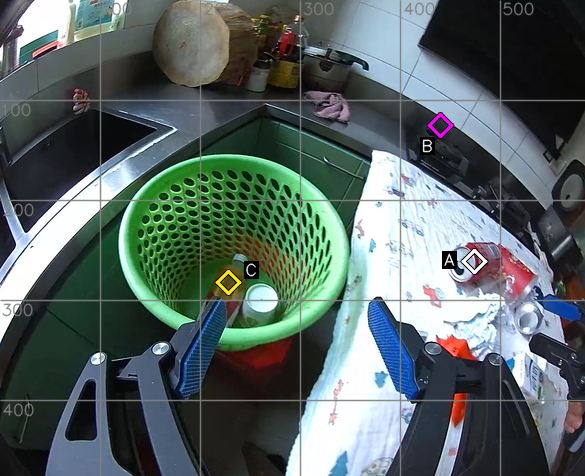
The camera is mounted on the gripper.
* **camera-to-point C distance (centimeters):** 40.4
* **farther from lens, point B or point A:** point B
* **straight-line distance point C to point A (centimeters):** 40.1
